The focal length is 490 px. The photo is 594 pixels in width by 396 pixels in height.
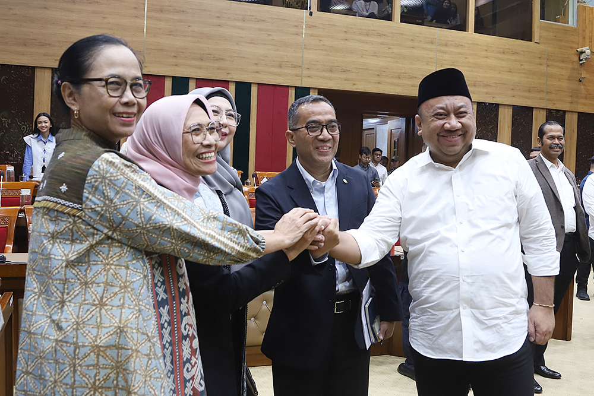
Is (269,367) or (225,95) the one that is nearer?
(225,95)

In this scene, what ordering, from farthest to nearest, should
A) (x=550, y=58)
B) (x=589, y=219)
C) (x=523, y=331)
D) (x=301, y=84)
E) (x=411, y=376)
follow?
(x=550, y=58), (x=301, y=84), (x=589, y=219), (x=411, y=376), (x=523, y=331)

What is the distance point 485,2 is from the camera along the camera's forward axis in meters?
10.4

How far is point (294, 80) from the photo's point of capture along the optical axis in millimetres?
9273

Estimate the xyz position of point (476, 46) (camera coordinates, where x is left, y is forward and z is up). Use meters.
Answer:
(-3.75, 10.25, 3.16)

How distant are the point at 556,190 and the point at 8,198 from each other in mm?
4861

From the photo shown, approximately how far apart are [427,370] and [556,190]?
2.53m

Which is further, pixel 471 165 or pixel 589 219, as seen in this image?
pixel 589 219

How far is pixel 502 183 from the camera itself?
170 centimetres

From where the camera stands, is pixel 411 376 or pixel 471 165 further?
pixel 411 376

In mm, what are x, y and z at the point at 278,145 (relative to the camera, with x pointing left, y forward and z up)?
(352, 9555, 1016)

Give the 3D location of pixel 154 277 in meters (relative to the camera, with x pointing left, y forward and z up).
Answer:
(0.32, 1.11, -0.18)

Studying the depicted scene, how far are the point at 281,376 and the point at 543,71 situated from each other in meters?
11.2

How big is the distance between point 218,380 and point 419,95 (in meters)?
1.22

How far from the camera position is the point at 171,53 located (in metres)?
8.65

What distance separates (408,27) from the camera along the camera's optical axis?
9.78 meters

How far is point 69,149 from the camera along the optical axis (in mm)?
1046

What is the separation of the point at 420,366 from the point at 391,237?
1.54 ft

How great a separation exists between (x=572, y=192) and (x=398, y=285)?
8.43 feet

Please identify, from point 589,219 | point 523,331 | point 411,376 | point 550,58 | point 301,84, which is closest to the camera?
point 523,331

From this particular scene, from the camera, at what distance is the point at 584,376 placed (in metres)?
3.52

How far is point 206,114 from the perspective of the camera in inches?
54.4

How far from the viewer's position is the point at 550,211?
11.8 ft
